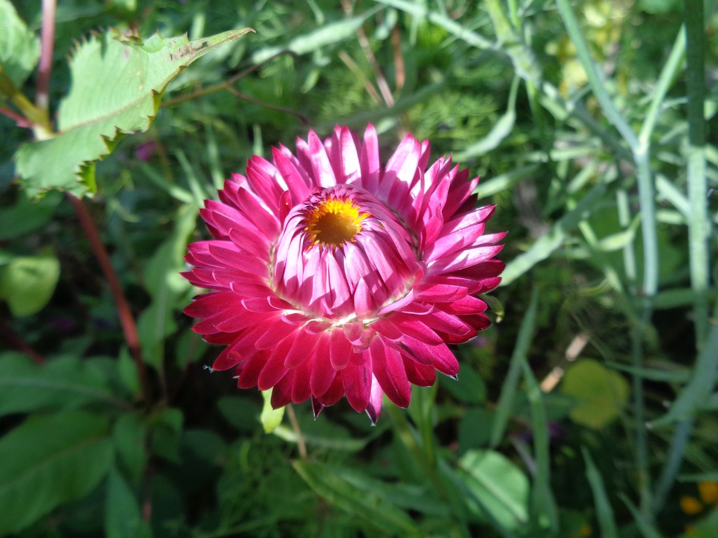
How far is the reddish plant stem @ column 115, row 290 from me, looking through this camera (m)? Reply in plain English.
It's 0.170 m away.
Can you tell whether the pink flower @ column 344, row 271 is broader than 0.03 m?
Yes.
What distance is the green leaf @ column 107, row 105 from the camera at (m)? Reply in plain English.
Close to 0.123 m.
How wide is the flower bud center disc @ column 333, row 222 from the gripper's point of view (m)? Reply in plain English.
Best guess: 0.011 m.
